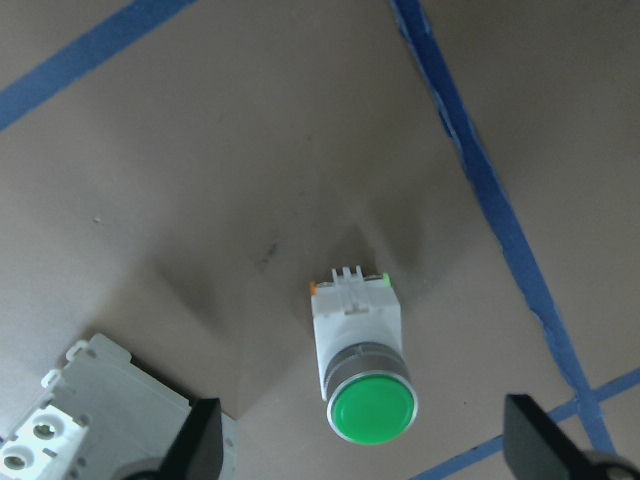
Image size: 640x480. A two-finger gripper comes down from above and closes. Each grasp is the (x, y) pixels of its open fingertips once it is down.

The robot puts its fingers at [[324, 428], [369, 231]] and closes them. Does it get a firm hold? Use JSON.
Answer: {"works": true}

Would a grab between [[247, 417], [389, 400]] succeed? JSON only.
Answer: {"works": false, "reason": "slips"}

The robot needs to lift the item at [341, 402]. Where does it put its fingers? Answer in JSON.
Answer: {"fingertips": [[285, 348], [424, 334]]}

